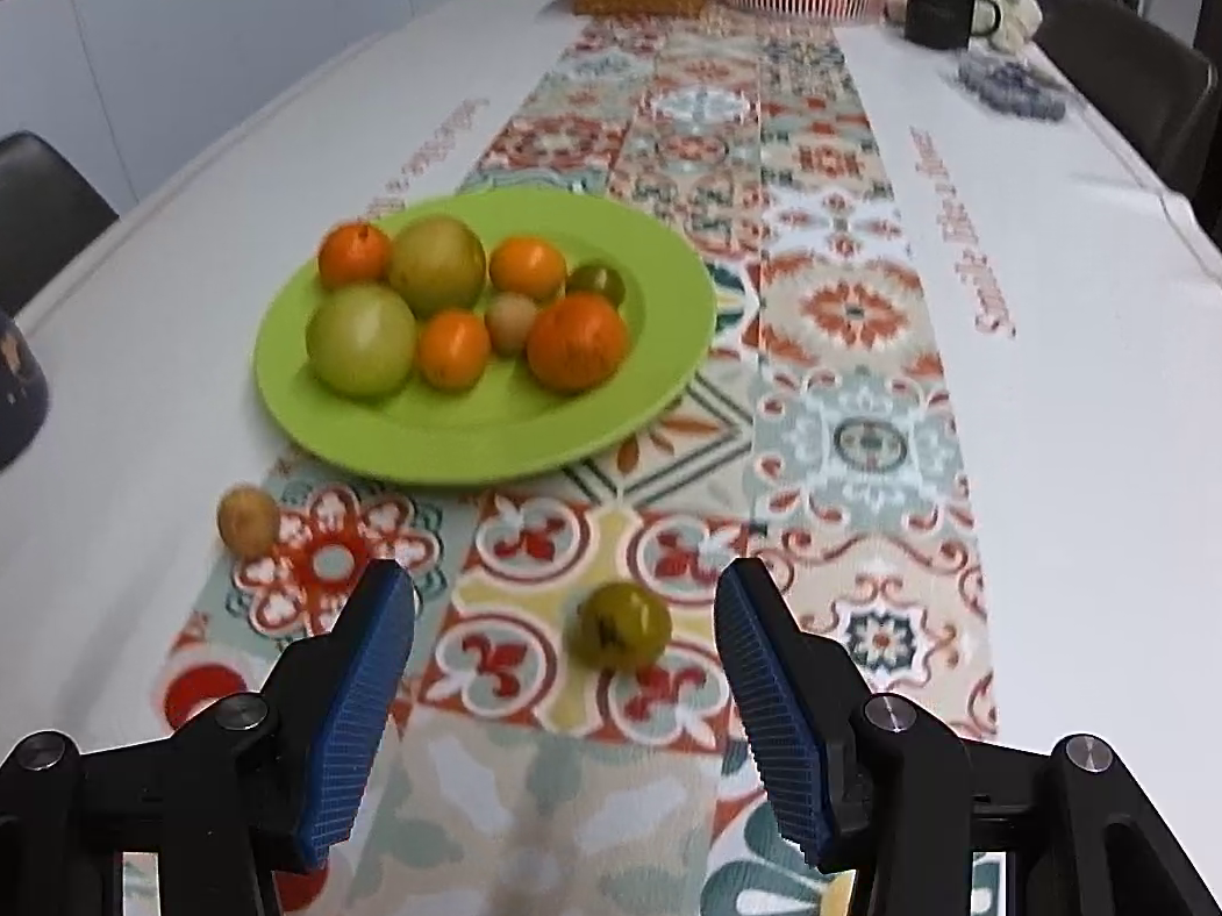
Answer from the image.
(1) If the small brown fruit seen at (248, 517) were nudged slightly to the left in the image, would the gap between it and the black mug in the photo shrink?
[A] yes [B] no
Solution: [B] no
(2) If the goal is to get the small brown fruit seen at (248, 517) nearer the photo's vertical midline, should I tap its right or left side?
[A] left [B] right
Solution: [A] left
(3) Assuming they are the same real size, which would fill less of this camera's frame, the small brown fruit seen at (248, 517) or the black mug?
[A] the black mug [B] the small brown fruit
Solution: [A] the black mug
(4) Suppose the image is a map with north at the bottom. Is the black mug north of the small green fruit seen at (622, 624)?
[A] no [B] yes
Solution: [A] no
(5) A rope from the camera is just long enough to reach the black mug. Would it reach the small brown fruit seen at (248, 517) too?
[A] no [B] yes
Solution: [B] yes
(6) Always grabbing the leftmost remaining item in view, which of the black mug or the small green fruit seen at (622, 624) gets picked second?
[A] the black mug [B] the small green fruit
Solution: [A] the black mug
